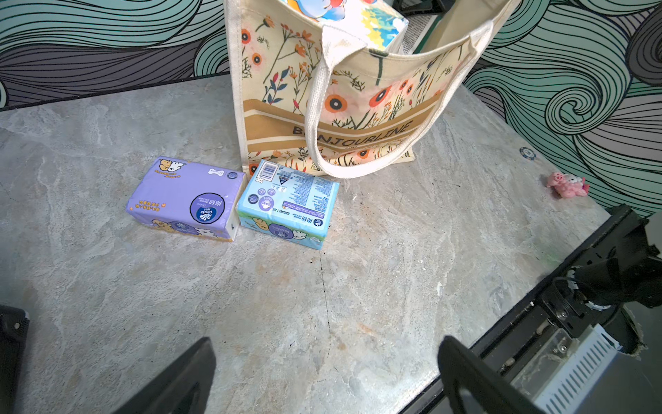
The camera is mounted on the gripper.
> Looking at this photo, what's the depth of the point at (584, 45)? Give it in inches.
That's 21.0 inches.
> In the actual world, the point at (584, 45) is how far from the point at (482, 233)? Give it in inches.
Estimated: 19.7 inches.
> need distance the point at (249, 112) to the point at (84, 244)
Give it in inches.
Straight line: 11.9 inches.
> Please compute the straight-line distance between the point at (545, 328) and the point at (118, 152). Give it in inches.
I'd say 30.8 inches.
> Could you figure out which of the point at (214, 298) and the point at (118, 152) is farther away?
The point at (118, 152), it's more distant.
> I want to know how far the point at (482, 233) is from the camera. Give it in inches.
Around 17.6 inches.
> How far off is the point at (84, 244) from whoever took this picture? Give it in inches.
Estimated at 13.3 inches.
> Seen from the camera, which is farther off, the point at (249, 112) or the point at (545, 328)?
That's the point at (545, 328).
